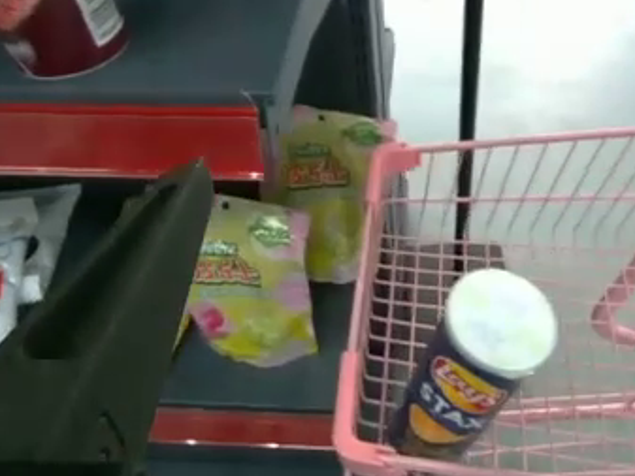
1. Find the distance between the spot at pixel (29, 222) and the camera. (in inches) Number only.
32.0
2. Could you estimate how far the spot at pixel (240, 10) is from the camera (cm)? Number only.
39.2
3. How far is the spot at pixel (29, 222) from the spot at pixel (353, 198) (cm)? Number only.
40.9
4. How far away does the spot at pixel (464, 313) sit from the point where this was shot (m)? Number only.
0.365
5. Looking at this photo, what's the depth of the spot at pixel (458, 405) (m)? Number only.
0.400
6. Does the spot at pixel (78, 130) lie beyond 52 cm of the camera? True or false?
false
